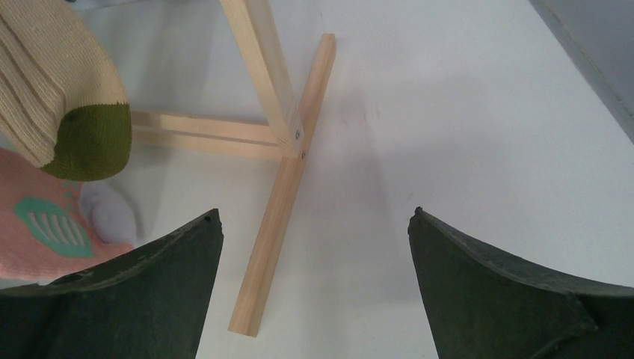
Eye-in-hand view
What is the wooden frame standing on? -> The wooden frame is standing on a white surface.
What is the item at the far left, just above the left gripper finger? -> A coral-pink sock
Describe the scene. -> A light wooden frame stands on a white surface, with its foot bar running across the middle of the view. Colourful socks are at the left, including a cream one and a coral one. Two dark gripper fingers reach in from the bottom of the photo.
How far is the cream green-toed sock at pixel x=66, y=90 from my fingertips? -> 15.5 centimetres
